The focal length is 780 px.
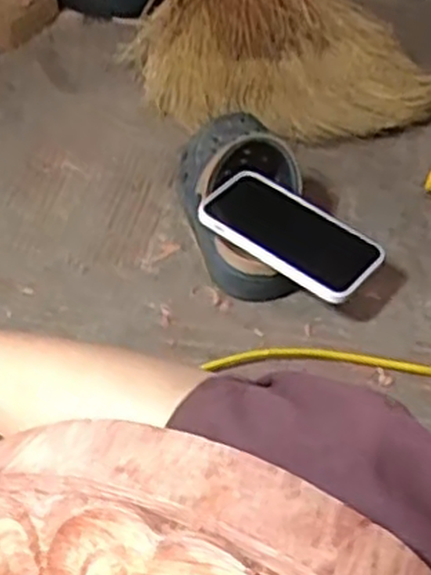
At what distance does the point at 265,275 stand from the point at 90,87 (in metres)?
0.396

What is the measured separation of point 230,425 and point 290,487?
0.073m

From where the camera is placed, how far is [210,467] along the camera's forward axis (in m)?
0.242

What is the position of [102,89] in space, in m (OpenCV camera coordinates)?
(-0.127, -0.219, 0.918)

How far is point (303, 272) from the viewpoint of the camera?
2.054 feet

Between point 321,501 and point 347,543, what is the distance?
1.6cm

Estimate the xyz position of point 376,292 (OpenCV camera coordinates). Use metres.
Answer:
(0.141, 0.006, 0.689)

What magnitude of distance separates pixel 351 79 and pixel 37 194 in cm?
35.5

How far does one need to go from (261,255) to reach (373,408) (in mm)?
352

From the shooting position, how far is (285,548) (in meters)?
0.223

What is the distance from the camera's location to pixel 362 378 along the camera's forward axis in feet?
2.014

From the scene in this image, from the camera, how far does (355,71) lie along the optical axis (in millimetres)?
874

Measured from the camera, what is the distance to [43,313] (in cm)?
66.4

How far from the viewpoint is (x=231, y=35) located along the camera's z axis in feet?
2.881

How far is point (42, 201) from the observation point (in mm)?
767

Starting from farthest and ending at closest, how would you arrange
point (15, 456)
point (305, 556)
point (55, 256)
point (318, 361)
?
point (55, 256) > point (318, 361) > point (15, 456) > point (305, 556)

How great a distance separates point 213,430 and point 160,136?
0.590 metres

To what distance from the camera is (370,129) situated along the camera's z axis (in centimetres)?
85.4

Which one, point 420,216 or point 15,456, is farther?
point 420,216

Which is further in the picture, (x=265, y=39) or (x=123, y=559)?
(x=265, y=39)

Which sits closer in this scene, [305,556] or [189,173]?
[305,556]

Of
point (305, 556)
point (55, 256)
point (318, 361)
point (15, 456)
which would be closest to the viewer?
point (305, 556)

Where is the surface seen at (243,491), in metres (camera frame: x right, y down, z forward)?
(0.009, 0.063, 0.236)
